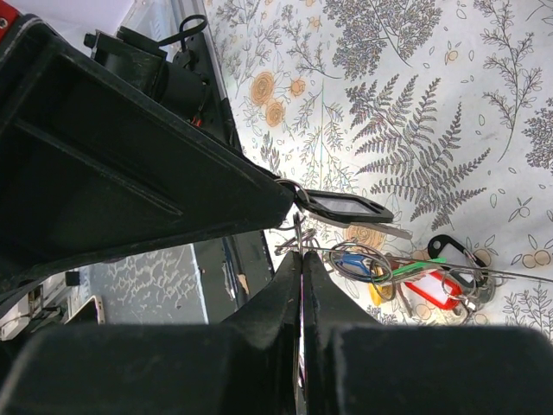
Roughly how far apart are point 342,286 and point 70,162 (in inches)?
10.35

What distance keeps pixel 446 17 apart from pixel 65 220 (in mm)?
304

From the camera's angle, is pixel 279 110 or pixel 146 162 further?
pixel 279 110

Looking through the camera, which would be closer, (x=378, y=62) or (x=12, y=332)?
(x=378, y=62)

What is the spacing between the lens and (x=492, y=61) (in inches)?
10.19

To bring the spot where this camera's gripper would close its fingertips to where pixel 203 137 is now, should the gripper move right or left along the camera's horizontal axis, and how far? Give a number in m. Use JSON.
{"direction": "left", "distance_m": 0.033}

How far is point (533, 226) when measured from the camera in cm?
23.2

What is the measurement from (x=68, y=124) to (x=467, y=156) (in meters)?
0.254

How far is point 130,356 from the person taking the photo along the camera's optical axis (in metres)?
0.033

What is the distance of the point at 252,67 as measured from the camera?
449mm

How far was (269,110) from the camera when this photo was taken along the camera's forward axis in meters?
0.421

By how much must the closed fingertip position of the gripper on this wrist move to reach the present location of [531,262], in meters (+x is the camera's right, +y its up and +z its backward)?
(0.157, -0.016, -0.082)

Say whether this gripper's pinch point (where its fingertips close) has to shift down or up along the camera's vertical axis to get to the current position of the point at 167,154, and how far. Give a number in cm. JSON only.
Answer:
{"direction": "up", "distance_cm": 3.6}

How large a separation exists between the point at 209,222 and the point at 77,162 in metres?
0.042

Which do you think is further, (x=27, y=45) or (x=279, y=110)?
(x=279, y=110)

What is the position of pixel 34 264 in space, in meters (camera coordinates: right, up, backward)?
(-0.069, -0.016, -0.111)

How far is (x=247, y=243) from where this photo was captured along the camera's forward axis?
427mm

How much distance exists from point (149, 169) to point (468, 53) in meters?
0.262

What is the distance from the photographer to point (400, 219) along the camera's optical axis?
299 mm

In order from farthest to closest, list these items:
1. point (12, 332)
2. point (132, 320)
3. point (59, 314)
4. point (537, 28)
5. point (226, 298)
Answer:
point (12, 332)
point (59, 314)
point (132, 320)
point (226, 298)
point (537, 28)

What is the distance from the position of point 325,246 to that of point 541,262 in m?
0.175

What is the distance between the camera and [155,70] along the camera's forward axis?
16.71 inches

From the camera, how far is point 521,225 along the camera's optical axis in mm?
237

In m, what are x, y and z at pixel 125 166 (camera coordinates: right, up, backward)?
(-0.045, 0.012, -0.116)

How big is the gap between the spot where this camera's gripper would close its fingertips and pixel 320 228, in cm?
20.9

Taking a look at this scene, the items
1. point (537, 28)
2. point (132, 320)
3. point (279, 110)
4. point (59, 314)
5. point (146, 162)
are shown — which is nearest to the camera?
point (146, 162)

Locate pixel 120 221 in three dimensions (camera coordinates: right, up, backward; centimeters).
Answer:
(-4.8, -0.4, -11.8)
